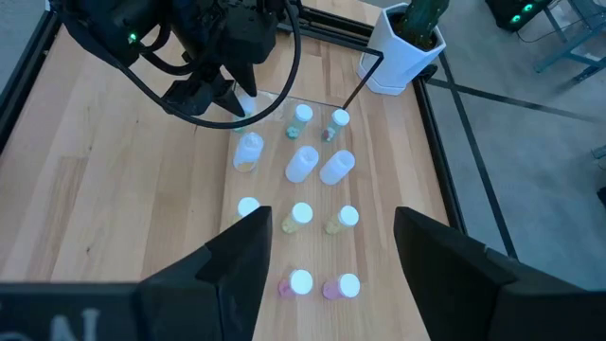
> my fingertips and the yellowish bottle at (344,221): how far apart? Roughly is fine. Spell it out.
twelve inches
